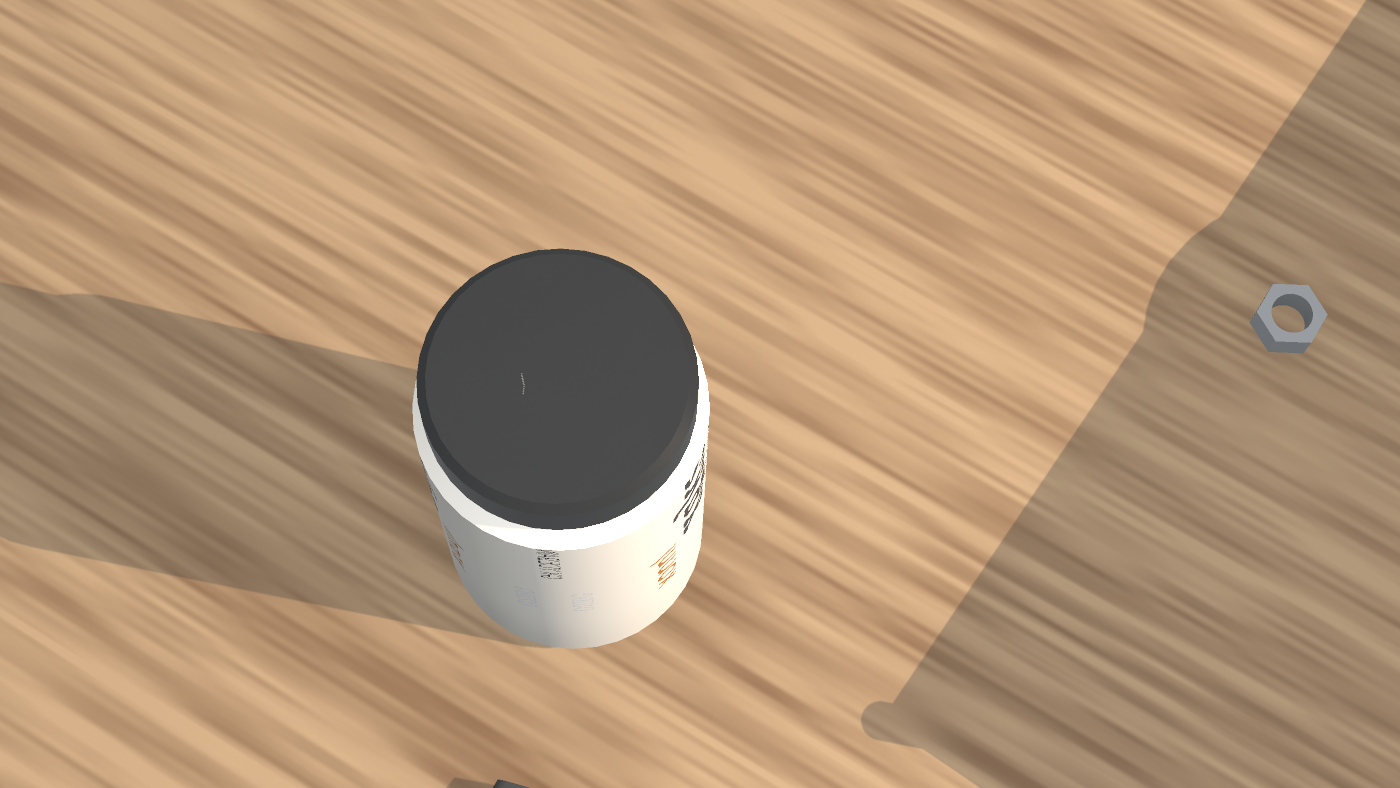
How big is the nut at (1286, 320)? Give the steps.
True size ~ 2.1 cm
Endpoints: (1268, 351), (1308, 285)
Size in pixels = sqrt((1308 - 1268)**2 + (351 - 285)**2) = 77 px
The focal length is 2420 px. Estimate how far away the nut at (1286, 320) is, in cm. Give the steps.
Depth = focal length * true size / size in pixels = 2420 * 2.1 / 77 = 66.0 cm
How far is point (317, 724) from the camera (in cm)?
60.2
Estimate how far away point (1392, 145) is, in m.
0.66
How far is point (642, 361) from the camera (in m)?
0.51
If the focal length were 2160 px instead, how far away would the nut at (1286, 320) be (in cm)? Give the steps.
Depth = focal length * true size / size in pixels = 2160 * 2.1 / 77 = 58.9 cm
